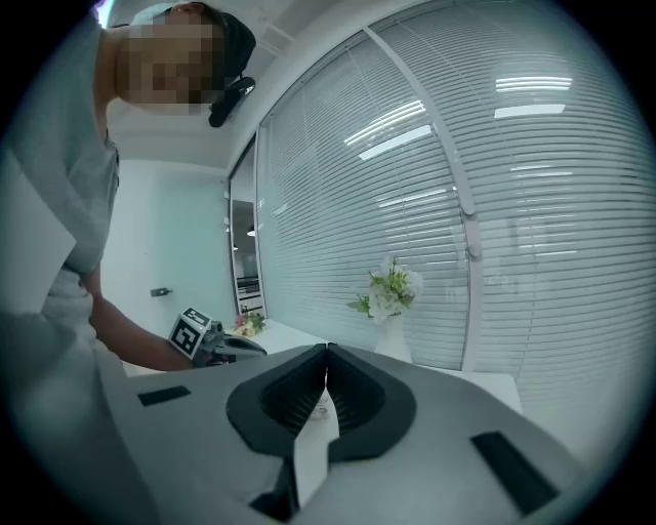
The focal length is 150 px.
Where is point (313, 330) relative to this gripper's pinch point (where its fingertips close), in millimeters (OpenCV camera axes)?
(-64, 262, 595)

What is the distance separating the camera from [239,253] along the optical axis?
1.90 metres

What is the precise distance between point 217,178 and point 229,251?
0.99m

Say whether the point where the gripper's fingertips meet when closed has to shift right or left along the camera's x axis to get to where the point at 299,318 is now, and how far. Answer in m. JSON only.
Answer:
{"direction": "left", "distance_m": 0.139}

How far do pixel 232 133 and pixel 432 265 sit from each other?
286.8 centimetres

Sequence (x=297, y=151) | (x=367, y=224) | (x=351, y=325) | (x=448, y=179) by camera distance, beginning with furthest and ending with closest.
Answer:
(x=297, y=151)
(x=351, y=325)
(x=367, y=224)
(x=448, y=179)

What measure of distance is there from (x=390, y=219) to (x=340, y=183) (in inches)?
10.14

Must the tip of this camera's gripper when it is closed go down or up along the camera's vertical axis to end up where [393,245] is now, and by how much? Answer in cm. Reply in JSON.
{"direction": "up", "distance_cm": 11.1}

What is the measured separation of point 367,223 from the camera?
0.50 metres

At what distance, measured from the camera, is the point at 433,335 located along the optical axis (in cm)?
36.6

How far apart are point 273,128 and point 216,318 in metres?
1.98

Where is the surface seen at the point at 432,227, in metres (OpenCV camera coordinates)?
(0.282, -0.102, 0.367)

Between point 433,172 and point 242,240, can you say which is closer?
point 433,172

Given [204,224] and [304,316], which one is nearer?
[304,316]

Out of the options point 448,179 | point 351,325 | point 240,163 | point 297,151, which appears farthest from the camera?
point 240,163

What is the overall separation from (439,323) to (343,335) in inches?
13.93

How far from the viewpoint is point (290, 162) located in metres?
0.78

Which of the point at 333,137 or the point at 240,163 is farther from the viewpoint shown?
the point at 240,163

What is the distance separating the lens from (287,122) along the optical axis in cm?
80.8

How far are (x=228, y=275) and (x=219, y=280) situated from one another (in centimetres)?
11.4

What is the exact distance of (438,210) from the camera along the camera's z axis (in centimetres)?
35.1

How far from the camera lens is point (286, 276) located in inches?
32.78

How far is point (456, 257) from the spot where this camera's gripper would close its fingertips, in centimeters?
40.8

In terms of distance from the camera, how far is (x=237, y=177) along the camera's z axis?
1.66m

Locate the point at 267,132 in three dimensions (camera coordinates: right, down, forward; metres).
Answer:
(-0.506, -1.096, 1.004)

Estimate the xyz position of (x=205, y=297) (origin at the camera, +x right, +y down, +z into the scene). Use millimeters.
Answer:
(-1377, 374, 1453)

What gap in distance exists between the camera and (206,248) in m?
1.51
